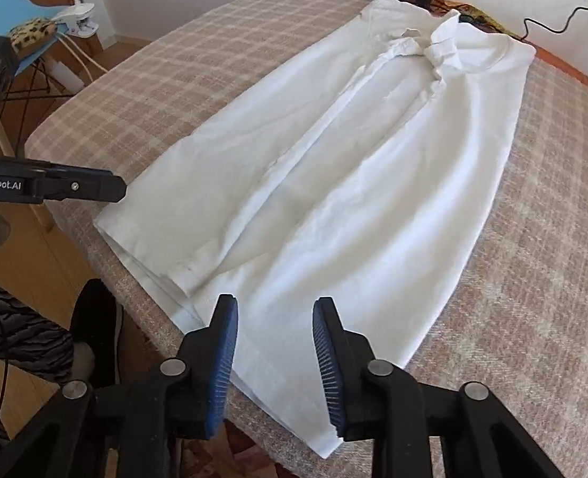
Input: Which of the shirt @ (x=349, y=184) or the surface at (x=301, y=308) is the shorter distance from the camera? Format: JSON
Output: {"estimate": "surface at (x=301, y=308)"}
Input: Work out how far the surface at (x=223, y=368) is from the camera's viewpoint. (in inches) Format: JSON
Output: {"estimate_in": 3.3}
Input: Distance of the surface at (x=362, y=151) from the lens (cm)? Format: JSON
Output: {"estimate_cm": 23.0}
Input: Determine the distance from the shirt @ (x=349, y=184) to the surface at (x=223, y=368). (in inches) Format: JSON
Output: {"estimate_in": 6.2}
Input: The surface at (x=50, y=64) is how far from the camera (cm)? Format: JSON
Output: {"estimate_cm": 53.9}
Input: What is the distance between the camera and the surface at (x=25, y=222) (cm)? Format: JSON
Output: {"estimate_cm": 79.1}
